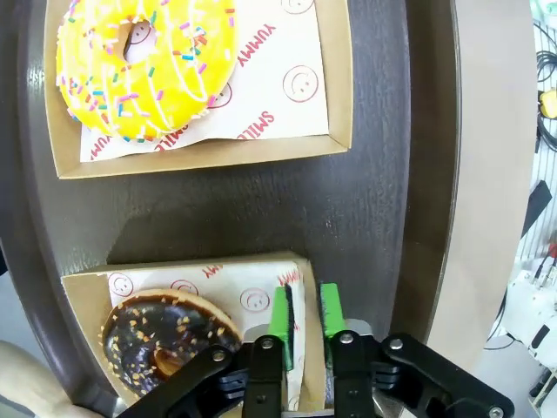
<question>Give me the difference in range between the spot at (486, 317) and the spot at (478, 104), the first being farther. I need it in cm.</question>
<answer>I'd say 12.7 centimetres.</answer>
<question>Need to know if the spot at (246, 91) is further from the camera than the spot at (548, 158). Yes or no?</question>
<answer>no</answer>
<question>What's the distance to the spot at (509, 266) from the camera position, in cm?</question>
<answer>46.0 centimetres, roughly.</answer>
